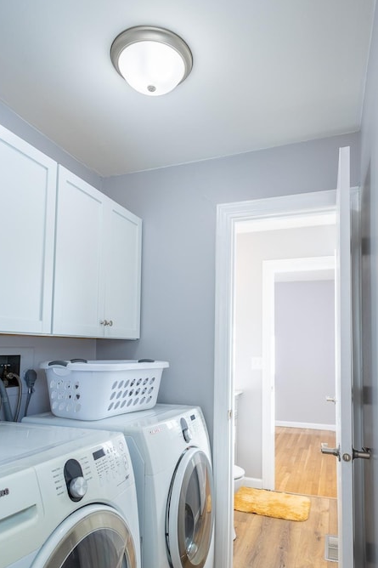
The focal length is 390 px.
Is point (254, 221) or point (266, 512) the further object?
point (266, 512)

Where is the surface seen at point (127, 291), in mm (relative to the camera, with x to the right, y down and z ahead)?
(-360, 50, 2329)

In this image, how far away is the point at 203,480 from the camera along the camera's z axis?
5.94 feet

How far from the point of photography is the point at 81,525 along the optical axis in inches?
39.9

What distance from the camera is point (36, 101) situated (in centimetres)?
192

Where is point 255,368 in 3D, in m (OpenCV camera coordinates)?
(0.64, 0.83, 3.73)

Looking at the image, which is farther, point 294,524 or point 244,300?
point 244,300

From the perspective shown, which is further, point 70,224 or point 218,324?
point 218,324

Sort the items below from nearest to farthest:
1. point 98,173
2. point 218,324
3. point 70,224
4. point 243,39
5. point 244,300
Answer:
point 243,39 < point 70,224 < point 218,324 < point 98,173 < point 244,300

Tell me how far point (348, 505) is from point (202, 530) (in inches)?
30.5

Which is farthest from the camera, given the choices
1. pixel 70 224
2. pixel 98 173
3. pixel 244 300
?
pixel 244 300

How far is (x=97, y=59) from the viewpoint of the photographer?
164 centimetres

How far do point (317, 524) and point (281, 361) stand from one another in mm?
3693

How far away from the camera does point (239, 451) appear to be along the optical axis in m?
3.55

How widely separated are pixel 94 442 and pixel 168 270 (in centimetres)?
131

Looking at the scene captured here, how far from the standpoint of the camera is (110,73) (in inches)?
67.6

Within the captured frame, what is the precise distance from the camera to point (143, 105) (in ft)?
6.34

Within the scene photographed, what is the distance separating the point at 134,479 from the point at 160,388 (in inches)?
36.3

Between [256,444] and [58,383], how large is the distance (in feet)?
7.77

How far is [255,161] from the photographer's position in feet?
7.62

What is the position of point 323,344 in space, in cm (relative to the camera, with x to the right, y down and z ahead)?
(209, 96, 605)

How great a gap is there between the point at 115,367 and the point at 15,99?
1315 millimetres

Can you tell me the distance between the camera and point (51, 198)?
173 cm
